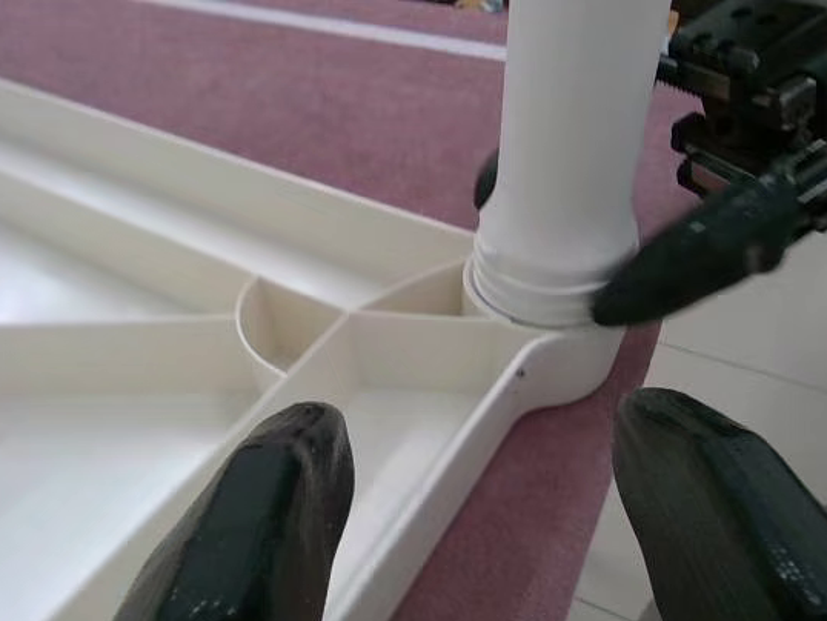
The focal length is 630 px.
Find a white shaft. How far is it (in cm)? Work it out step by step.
Location: (557, 219)
Opposite edges: (502, 146), (635, 168)
Span in the image = √((635 − 502)² + (168 − 146)²) = 135 px
Actual span ≈ 3.9 cm
Depth = focal length × actual span ÷ span in the image = 630 × 3.9 ÷ 135 = 18.2 cm
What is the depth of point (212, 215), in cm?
30.1
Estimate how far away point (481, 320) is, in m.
0.206
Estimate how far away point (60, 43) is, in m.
0.505
